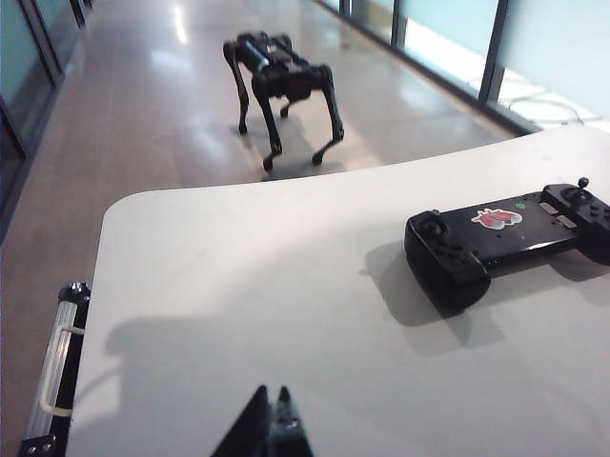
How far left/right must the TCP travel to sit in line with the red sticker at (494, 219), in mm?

194 mm right

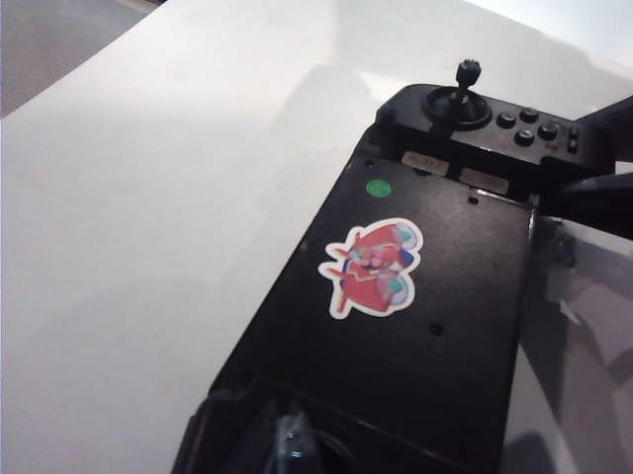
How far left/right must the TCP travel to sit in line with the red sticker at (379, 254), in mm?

28 mm right

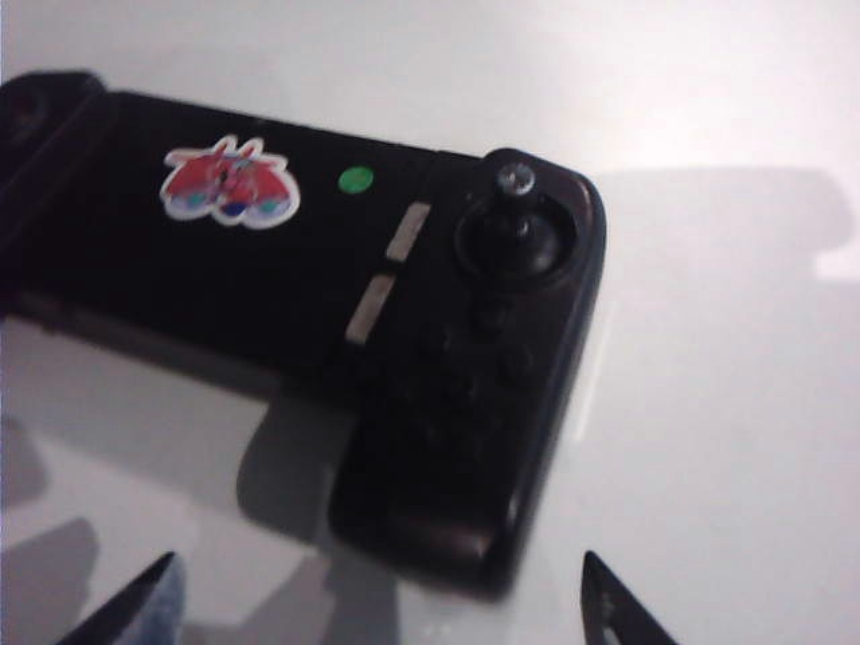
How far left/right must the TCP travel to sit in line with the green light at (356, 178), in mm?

17 mm left

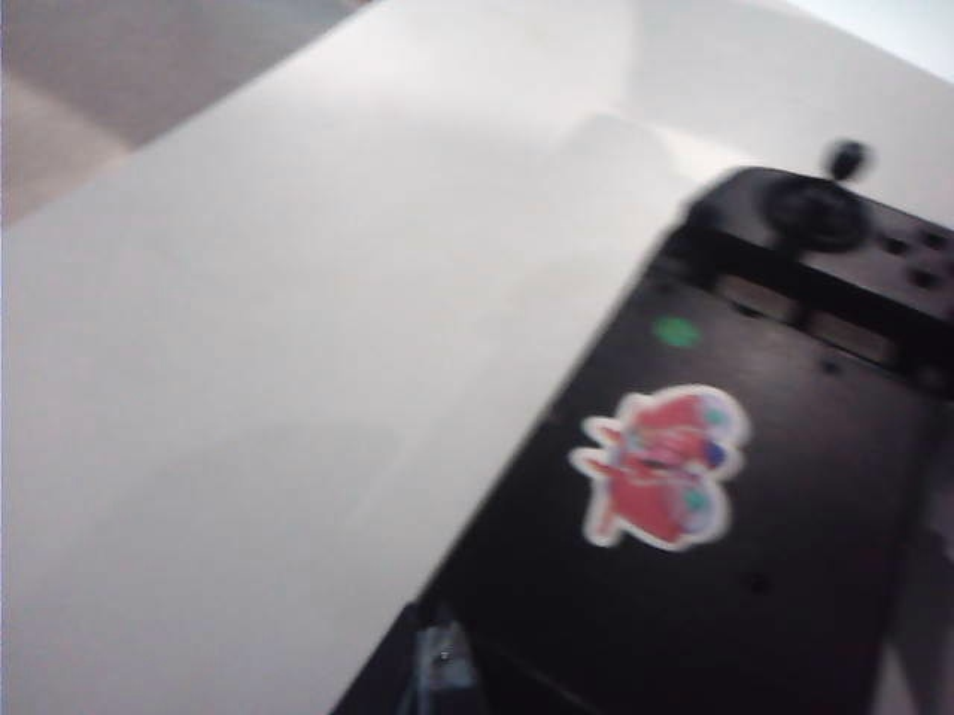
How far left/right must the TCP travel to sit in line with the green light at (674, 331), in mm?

56 mm right

